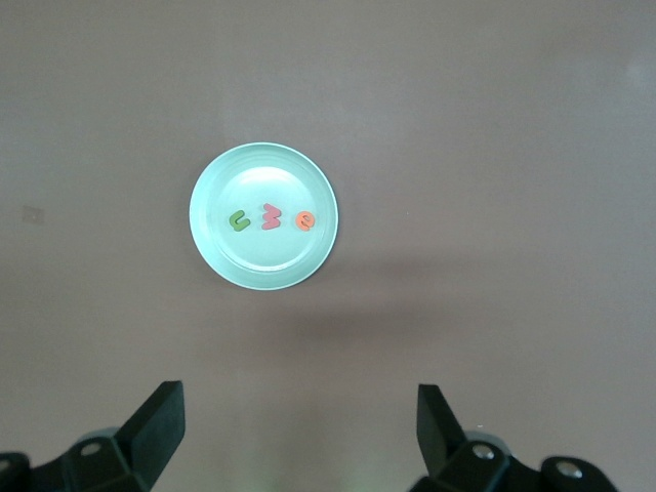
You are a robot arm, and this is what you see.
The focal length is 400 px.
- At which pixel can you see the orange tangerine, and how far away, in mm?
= can't see any orange tangerine
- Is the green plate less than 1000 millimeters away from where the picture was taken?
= yes
